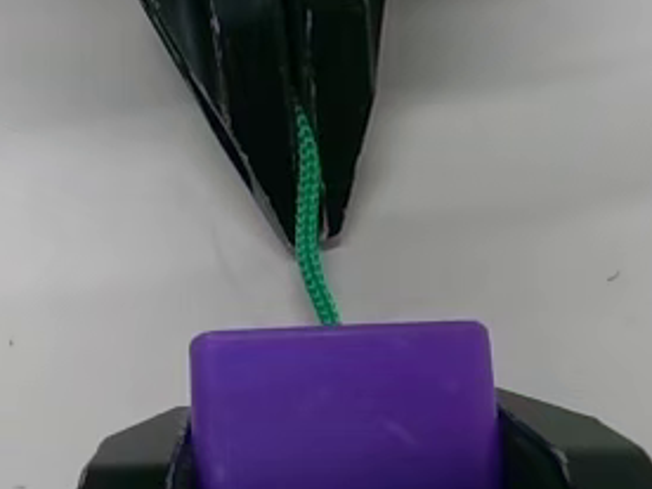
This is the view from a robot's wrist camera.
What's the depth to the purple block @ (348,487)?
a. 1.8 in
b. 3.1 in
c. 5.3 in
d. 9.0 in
b.
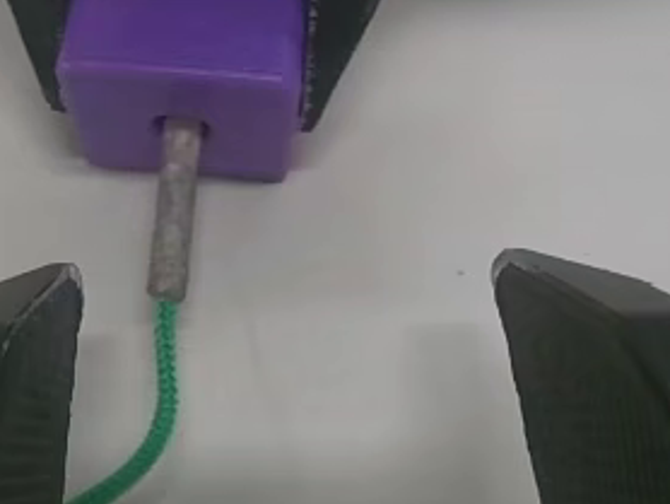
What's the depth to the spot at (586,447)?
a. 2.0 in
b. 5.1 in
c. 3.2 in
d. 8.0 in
c.
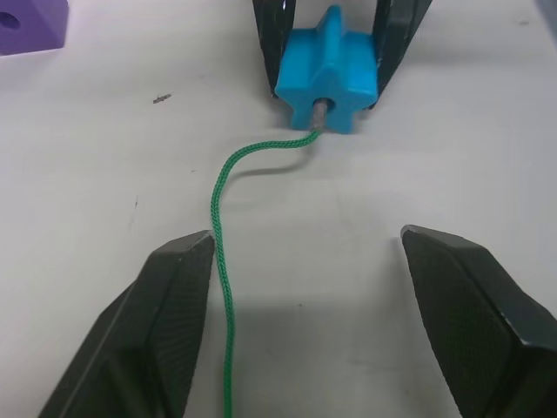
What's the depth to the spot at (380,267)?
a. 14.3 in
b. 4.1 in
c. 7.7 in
b.
